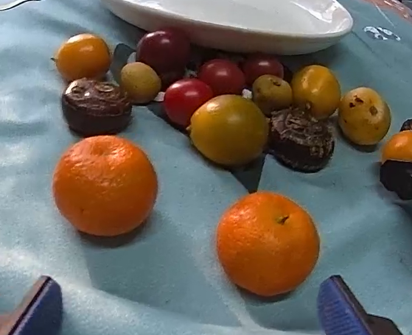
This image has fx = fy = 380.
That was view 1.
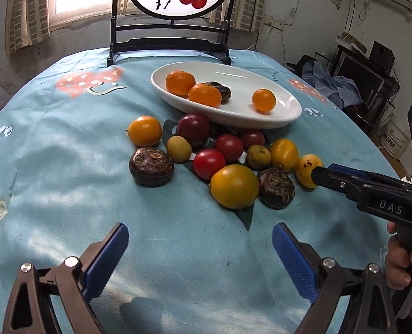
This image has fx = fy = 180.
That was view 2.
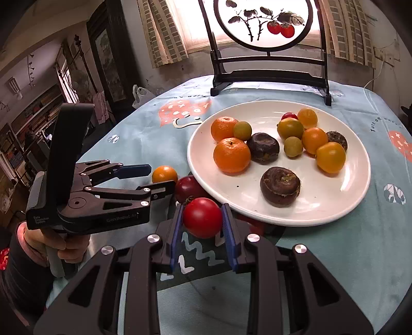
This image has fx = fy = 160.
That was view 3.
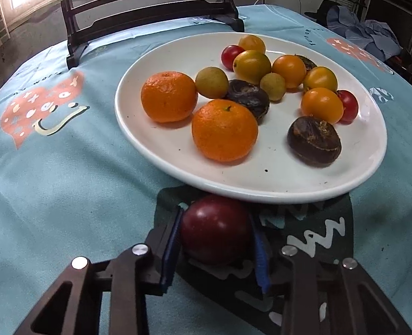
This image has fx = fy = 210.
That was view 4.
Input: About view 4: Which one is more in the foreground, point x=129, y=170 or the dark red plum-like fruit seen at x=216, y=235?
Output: dark red plum-like fruit seen at x=216, y=235
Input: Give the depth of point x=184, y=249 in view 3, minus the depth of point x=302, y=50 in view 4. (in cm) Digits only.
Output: -8
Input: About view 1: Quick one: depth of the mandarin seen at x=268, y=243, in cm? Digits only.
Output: 14
